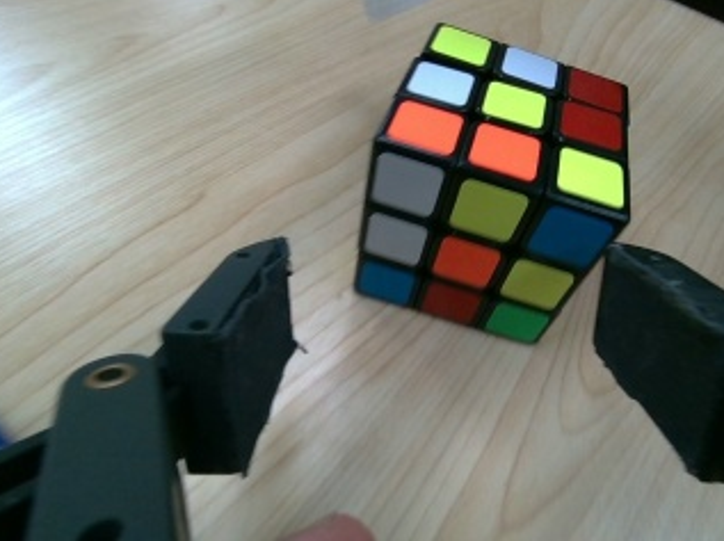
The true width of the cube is 2 in.
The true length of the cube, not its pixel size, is 3 in.
